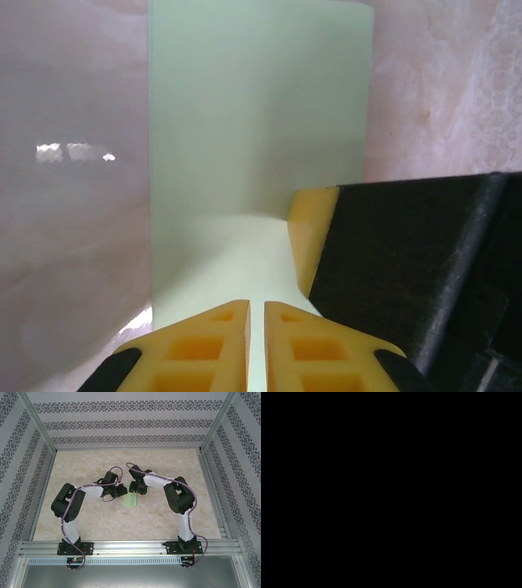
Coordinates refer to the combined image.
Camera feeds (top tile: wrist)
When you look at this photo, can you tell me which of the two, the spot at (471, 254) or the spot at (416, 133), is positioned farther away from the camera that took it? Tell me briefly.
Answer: It would be the spot at (416, 133).
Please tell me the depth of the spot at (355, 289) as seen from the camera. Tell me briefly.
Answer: Depth: 85 millimeters.
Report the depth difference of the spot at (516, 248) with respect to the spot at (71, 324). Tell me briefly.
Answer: Roughly -22 millimeters.
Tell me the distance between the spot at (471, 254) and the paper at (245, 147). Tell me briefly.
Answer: Roughly 72 millimeters.
